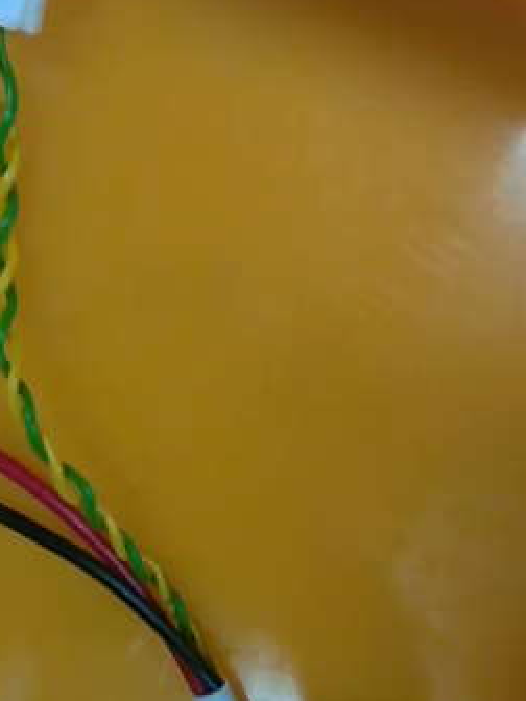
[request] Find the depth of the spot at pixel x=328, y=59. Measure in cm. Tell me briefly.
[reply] 8.0 cm or so.
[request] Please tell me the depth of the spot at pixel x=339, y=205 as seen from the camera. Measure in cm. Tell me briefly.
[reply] Approximately 8.4 cm.
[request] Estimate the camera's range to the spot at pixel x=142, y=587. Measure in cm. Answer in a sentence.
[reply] That's 9.3 cm.
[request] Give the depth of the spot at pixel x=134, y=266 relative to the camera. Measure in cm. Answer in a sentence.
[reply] The camera is 8.3 cm from the spot at pixel x=134, y=266.
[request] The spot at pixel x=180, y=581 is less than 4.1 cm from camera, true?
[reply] No.
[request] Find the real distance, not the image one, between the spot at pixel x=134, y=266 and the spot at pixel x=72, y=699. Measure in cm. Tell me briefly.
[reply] ~5.4 cm
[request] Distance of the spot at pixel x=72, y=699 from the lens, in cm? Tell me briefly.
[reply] 9.7 cm, roughly.
